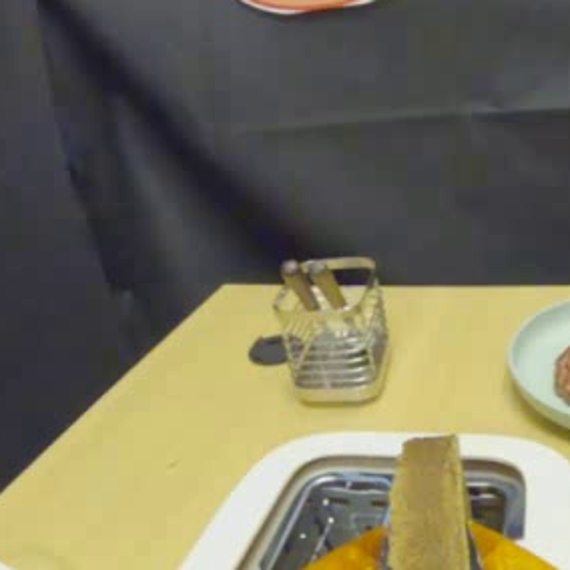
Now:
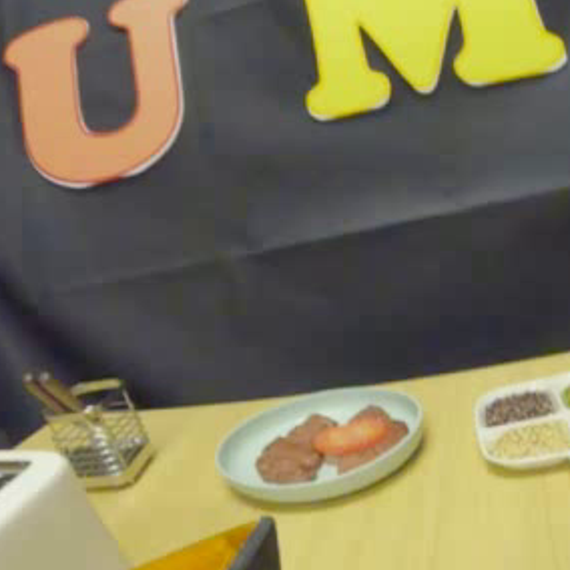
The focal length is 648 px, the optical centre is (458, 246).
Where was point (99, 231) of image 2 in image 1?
[303, 66]
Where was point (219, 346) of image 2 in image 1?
[438, 219]
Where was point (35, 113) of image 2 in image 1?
out of view
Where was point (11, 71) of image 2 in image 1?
out of view
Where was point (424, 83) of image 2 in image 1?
out of view
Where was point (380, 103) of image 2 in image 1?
out of view
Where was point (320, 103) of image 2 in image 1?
out of view
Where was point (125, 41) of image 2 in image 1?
out of view
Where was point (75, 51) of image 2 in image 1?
out of view
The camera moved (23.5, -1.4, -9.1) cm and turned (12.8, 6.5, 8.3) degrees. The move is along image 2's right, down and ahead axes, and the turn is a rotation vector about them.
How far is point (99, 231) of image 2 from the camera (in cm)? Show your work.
Same point in image 1: (303, 66)
Lens distortion: too large to triangulate
Depth ≈ 84.8 cm
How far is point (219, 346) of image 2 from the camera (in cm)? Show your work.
Same point in image 1: (438, 219)
Lens distortion: too large to triangulate
Depth ≈ 87.4 cm
